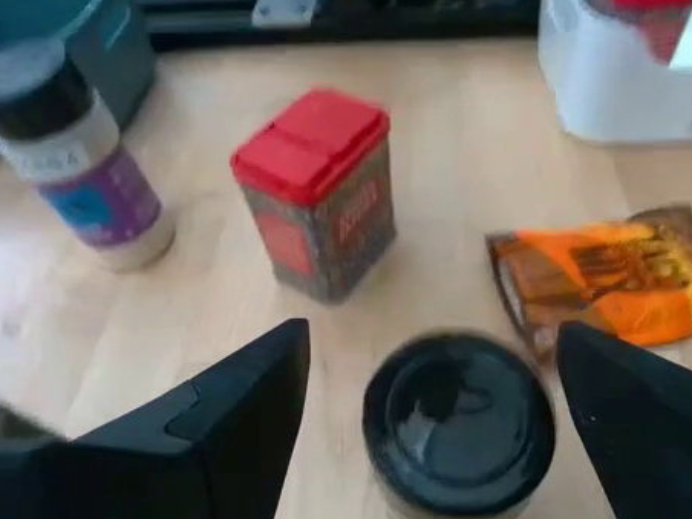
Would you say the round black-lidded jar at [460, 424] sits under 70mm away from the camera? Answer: no
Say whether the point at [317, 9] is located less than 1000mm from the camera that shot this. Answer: yes
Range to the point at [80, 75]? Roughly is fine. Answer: Roughly 228mm.
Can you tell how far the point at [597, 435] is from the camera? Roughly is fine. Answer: Approximately 86mm.
